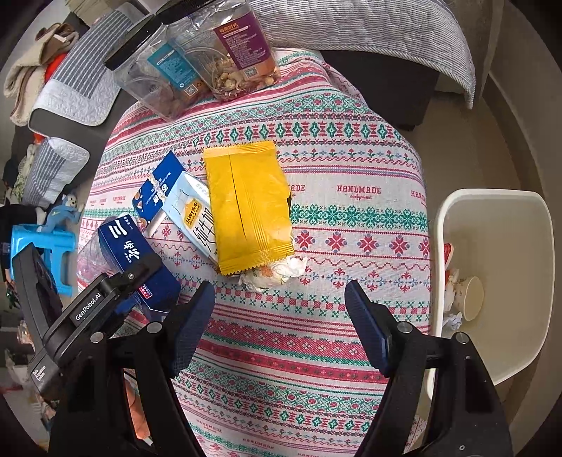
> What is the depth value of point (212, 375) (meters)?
0.199 meters
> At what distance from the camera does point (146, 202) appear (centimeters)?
23.7 centimeters
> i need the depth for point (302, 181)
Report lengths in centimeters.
20.3 centimeters
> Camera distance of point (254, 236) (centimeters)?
16.6 centimeters
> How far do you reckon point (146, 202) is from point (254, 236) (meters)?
0.172 meters
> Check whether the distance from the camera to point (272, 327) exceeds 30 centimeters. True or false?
false
